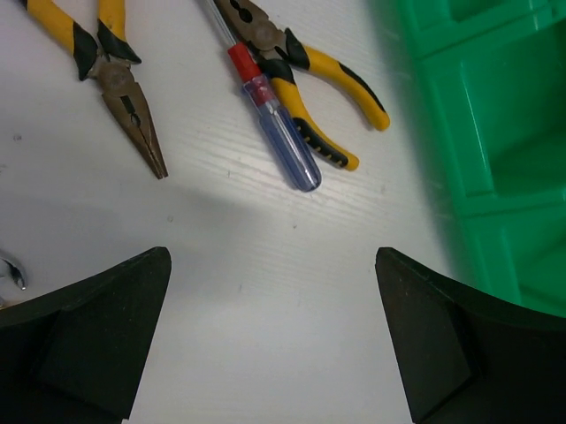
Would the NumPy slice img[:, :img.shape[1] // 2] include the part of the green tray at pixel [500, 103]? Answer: no
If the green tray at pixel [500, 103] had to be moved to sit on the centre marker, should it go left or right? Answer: left
